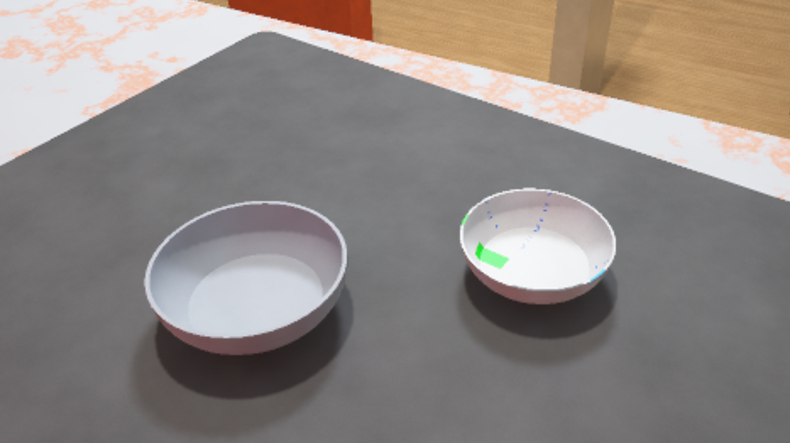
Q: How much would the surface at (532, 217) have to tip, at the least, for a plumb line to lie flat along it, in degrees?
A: 39°.
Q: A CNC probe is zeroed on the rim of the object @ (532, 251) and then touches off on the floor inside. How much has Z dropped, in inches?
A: 0.8in.
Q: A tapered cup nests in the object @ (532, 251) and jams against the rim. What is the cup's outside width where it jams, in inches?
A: 3.1in.
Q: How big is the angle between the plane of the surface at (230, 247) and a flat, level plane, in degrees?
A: 48°.
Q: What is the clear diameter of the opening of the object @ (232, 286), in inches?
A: 3.7in.
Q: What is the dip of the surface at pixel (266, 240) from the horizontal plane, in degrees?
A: 49°.
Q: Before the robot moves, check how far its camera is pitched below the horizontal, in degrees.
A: 40°.
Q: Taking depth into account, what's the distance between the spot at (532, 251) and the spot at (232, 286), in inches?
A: 6.4in.
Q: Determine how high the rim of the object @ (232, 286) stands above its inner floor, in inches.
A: 1.0in.
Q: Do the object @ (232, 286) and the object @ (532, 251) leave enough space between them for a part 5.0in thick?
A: Nope.
